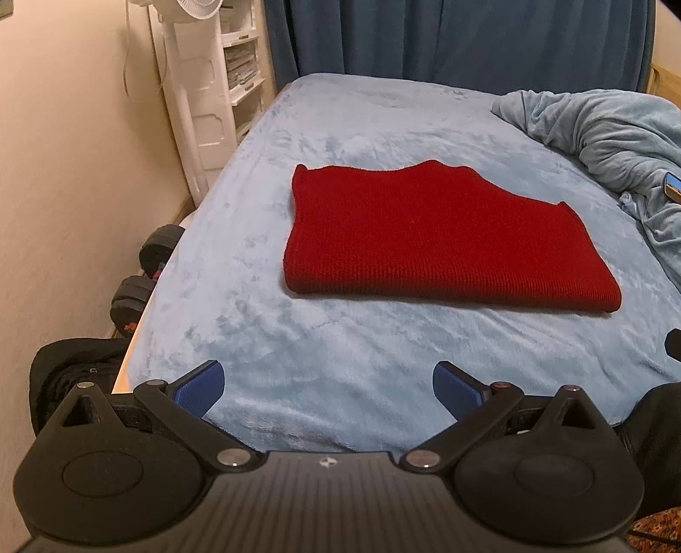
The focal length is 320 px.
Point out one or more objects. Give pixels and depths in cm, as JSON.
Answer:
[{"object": "light blue bed cover", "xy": [340, 369], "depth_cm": 30.9}, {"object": "black bag", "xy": [68, 373], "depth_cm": 36.8}, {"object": "red knitted garment", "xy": [435, 239], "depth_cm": 41.2}]

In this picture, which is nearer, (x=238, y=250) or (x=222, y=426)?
(x=222, y=426)

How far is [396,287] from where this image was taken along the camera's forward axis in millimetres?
368

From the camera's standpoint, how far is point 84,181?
0.628 meters

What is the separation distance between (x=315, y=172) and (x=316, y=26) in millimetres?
1118

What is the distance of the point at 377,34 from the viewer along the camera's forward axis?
114.3 centimetres

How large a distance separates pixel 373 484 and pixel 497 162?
2.668ft

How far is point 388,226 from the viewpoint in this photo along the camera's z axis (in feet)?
1.395

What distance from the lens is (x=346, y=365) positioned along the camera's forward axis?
313 mm

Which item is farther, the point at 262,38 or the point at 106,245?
the point at 262,38

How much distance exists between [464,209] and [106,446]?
506 millimetres

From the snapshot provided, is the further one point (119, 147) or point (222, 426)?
point (119, 147)

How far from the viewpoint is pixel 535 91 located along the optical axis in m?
1.182

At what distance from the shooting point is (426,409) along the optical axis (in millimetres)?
285

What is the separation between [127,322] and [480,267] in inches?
33.72

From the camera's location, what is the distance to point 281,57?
1.230 metres

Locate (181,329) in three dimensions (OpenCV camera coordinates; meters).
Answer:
(-0.183, 0.060, 0.335)

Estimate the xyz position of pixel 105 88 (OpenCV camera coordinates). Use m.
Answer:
(-0.668, -0.553, 0.618)
